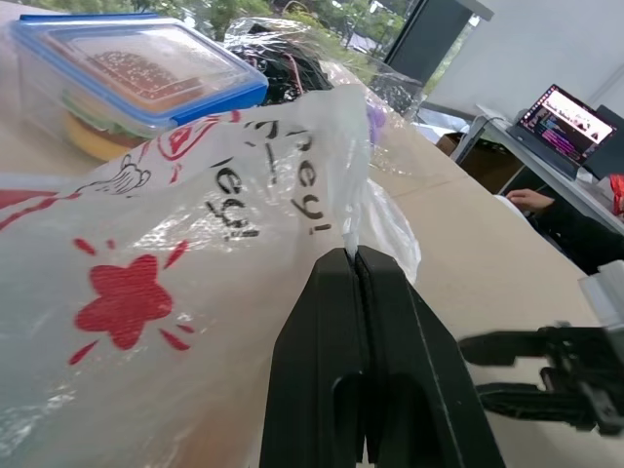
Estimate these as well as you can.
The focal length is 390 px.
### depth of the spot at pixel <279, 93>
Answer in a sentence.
The spot at pixel <279, 93> has a depth from the camera of 44.7 centimeters.

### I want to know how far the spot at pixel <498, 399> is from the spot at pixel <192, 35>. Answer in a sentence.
A straight line from the spot at pixel <498, 399> to the spot at pixel <192, 35> would be 41.9 centimeters long.

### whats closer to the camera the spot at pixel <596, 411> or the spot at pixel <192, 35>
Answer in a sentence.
Between the spot at pixel <596, 411> and the spot at pixel <192, 35>, the one that comes first in depth is the spot at pixel <596, 411>.

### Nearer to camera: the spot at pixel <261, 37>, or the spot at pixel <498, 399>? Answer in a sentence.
Of the spot at pixel <261, 37> and the spot at pixel <498, 399>, the shallower in depth is the spot at pixel <498, 399>.

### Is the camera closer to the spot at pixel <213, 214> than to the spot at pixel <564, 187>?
yes

